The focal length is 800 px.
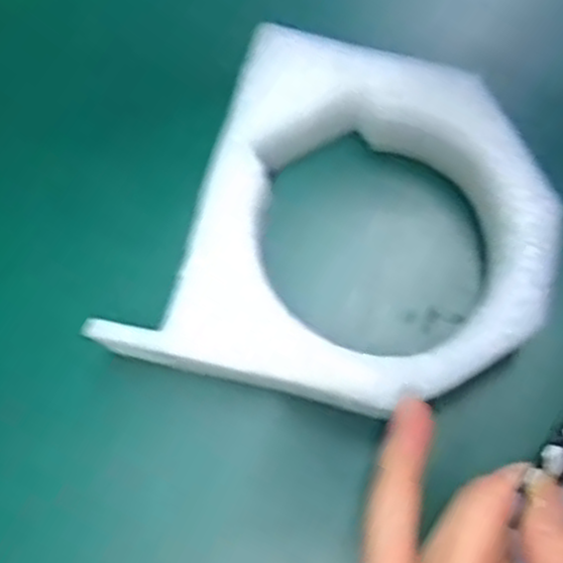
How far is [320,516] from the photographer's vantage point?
1.200 ft

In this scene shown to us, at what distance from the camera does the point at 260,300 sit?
0.266 metres

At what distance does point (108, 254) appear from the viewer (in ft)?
1.212

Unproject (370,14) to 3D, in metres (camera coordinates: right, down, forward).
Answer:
(0.035, -0.106, 0.311)

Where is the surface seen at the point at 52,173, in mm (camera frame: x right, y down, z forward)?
(-100, -48, 360)

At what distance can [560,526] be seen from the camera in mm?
205

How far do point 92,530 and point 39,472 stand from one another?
3.4cm

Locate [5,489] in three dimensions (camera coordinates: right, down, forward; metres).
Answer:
(-0.116, 0.087, 0.352)

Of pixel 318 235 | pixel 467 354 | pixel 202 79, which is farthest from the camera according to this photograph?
pixel 202 79

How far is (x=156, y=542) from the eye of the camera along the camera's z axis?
35.5 cm

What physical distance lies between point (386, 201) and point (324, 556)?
0.160 m

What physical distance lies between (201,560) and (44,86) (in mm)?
214

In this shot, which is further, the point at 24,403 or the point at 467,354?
the point at 24,403

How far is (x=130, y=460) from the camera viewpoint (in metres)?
0.366

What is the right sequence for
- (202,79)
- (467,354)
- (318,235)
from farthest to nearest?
(202,79) > (318,235) > (467,354)

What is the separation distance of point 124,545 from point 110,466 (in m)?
0.034

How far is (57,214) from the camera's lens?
36.4 cm

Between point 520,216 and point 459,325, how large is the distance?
49 millimetres

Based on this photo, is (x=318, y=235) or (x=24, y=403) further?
(x=24, y=403)

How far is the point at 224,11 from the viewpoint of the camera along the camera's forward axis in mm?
326

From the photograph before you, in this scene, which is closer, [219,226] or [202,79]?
[219,226]

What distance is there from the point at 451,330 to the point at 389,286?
29mm

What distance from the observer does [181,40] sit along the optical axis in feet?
1.107
